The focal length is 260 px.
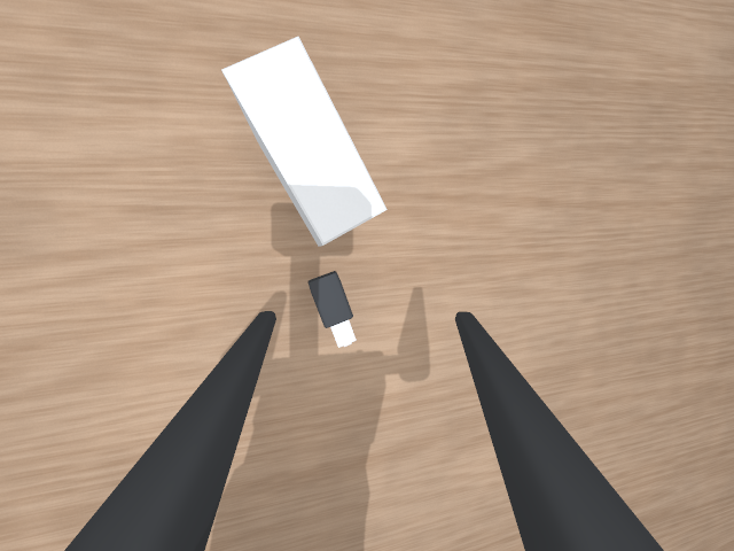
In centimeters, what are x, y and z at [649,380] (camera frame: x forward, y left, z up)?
(23.0, -24.7, -9.2)

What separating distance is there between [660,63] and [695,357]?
250mm

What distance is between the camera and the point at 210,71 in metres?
0.139

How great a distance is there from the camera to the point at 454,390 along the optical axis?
19.0 centimetres

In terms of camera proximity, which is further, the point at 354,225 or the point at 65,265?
the point at 65,265

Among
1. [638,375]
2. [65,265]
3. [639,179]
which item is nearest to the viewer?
[65,265]

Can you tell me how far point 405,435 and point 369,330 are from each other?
0.082m

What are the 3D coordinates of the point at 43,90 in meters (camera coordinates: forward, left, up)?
(0.126, 0.155, 0.089)

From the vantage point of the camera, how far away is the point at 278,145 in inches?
3.51

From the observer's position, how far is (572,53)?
0.597 ft

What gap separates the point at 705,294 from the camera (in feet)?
0.765

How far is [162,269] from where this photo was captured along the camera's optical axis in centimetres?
14.4

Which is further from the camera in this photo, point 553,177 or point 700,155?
point 700,155

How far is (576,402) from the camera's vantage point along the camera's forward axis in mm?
215

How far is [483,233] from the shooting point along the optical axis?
18.2 cm

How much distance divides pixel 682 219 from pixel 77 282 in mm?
424

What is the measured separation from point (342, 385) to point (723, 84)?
0.382 metres

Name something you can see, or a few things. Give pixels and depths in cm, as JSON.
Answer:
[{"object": "plug", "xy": [333, 307], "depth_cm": 15.2}, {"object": "box", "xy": [304, 140], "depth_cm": 9.1}]
